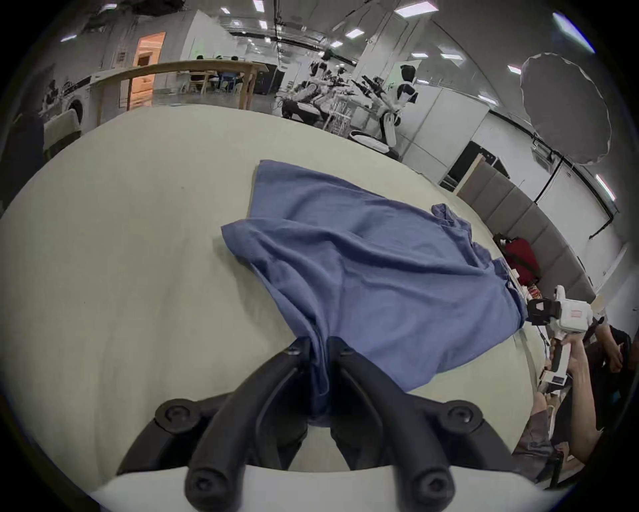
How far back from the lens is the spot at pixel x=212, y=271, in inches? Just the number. 5.4
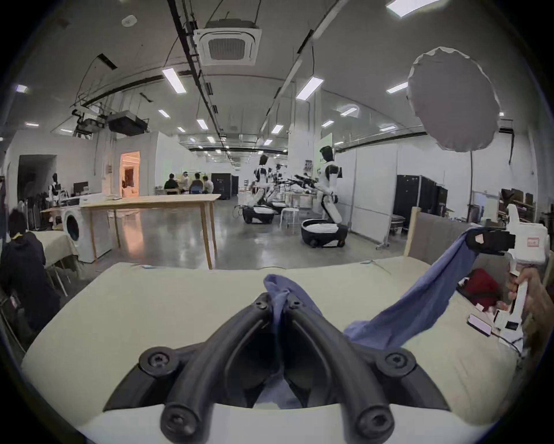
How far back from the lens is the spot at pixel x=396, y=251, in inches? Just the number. 90.4
